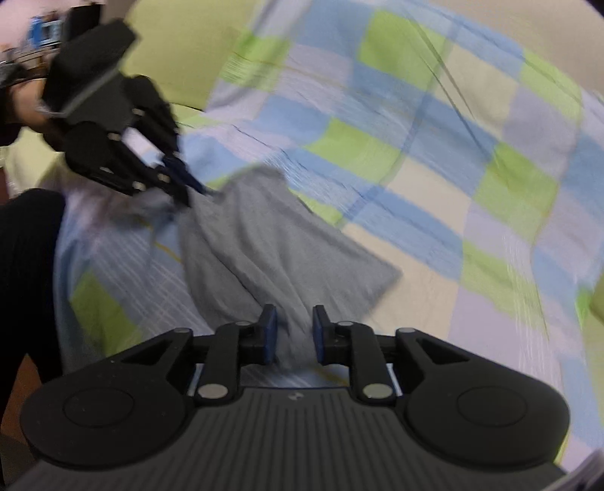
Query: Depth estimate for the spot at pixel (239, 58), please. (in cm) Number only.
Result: 60.1
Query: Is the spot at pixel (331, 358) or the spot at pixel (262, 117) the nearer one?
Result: spot at pixel (331, 358)
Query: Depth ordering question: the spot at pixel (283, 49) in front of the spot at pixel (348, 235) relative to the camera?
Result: No.
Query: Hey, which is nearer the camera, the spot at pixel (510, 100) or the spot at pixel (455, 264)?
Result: spot at pixel (455, 264)
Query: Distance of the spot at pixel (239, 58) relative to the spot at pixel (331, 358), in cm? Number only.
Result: 74.2
